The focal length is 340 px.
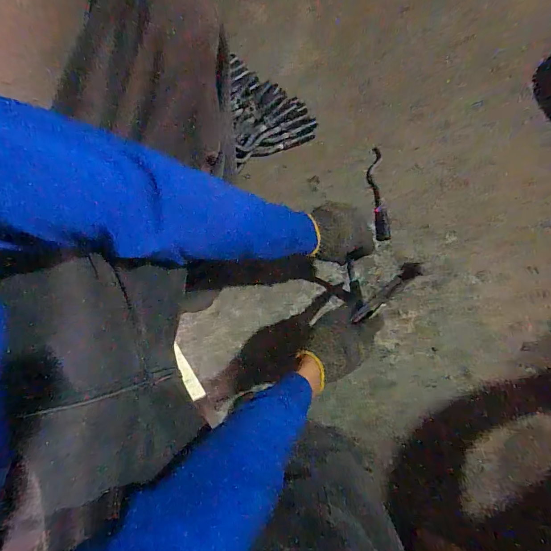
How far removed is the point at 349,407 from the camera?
66.9cm

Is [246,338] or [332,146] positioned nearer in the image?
[246,338]

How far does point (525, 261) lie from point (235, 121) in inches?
27.04

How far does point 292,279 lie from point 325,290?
72mm

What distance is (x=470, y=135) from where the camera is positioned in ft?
2.536

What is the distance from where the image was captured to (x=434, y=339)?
0.691 metres

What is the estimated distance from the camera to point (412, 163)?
773 millimetres

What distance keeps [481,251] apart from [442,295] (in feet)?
0.438

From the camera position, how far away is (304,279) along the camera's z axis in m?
0.721

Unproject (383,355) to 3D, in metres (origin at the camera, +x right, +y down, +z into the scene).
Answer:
(0.214, 0.158, 0.686)

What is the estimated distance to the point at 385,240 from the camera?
0.733 m

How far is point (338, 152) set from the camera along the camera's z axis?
0.774 m

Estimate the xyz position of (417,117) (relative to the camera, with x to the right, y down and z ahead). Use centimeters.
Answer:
(32.1, -35.7, 78.0)

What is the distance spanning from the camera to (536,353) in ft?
2.238

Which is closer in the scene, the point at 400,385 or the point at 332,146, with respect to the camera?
the point at 400,385

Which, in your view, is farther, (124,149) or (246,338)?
(246,338)

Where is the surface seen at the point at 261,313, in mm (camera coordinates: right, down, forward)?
(-28, 78, 715)

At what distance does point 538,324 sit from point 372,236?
0.376 meters

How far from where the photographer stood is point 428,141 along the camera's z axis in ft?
2.547

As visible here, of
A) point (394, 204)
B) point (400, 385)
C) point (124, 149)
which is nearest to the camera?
point (124, 149)

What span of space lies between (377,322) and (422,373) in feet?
0.419

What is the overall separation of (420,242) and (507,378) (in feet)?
1.019

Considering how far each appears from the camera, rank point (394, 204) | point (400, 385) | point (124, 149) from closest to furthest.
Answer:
point (124, 149) → point (400, 385) → point (394, 204)
